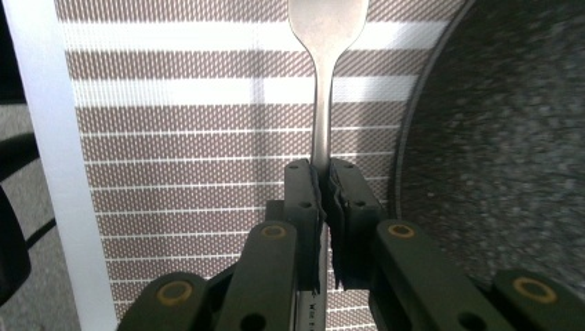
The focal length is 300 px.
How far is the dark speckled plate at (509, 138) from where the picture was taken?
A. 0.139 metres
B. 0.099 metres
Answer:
A
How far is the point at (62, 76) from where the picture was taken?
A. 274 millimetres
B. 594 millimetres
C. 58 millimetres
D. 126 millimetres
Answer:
D
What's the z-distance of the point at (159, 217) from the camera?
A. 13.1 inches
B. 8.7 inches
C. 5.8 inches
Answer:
C
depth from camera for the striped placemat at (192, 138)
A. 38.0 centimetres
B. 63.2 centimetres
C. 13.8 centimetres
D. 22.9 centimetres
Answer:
C
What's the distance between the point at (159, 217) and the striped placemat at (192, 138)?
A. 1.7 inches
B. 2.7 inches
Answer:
A
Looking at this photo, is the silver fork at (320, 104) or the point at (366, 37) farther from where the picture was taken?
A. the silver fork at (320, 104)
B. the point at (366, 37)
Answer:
B
